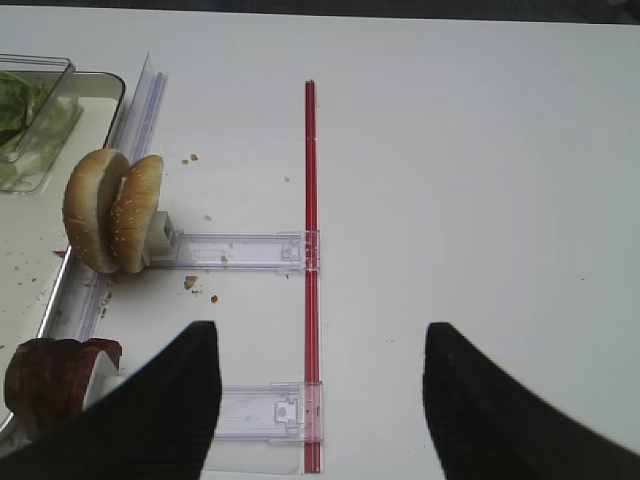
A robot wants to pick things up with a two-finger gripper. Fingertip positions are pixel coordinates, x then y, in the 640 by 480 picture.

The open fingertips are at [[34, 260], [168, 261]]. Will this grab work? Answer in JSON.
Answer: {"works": false, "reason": "misses"}

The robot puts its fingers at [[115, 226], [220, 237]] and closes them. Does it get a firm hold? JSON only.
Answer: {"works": false, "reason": "finger_hits_object"}

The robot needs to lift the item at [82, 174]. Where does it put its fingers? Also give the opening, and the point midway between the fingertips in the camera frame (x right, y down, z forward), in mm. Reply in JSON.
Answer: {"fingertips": [[57, 204], [180, 210]], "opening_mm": 84, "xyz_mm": [-143, -12, 344]}

